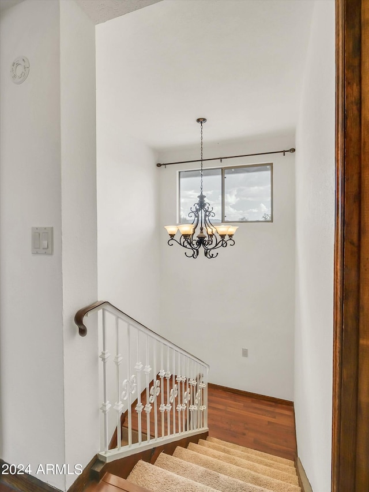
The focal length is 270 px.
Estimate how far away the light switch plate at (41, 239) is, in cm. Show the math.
Edge pixels: (42, 227), (42, 254)
Actual size ≈ 12.7 cm
Apparent size = 254 − 227 = 27 px
Depth = focal length × actual size / apparent size = 270 × 12.7 / 27 = 127.0 cm
